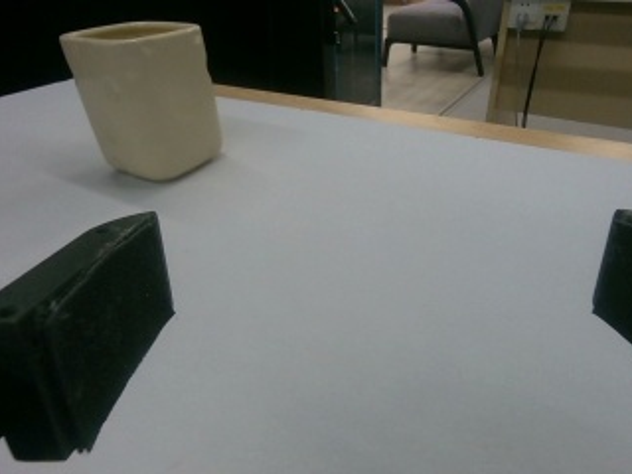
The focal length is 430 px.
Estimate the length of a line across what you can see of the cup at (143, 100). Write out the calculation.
True span ≈ 9.6 cm
Endpoints: (88, 113), (211, 85)
Span in pixels = √((211 − 88)² + (113 − 85)²) = 126 px
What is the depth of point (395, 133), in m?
0.428
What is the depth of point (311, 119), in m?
0.469
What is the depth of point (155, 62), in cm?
30.1
